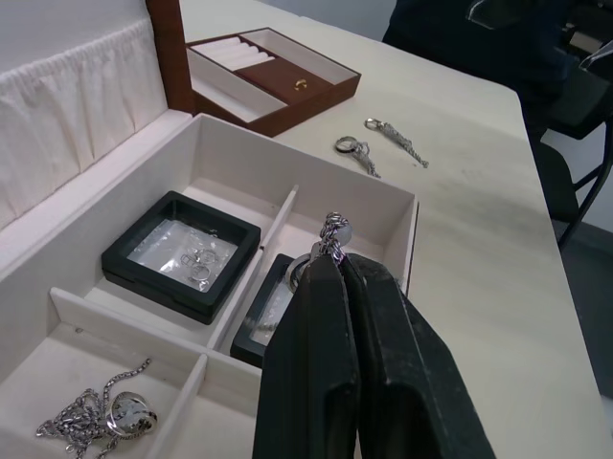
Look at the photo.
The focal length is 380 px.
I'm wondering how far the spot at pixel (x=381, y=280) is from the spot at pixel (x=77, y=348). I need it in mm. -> About 168 millimetres
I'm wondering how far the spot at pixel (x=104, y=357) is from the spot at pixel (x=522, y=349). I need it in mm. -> About 253 millimetres
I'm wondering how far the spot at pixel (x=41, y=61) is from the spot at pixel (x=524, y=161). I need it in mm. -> About 483 millimetres
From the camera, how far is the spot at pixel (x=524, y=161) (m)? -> About 0.458 metres
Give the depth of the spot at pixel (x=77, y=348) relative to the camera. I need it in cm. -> About 17.9 centimetres
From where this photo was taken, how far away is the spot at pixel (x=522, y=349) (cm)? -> About 25.1 centimetres
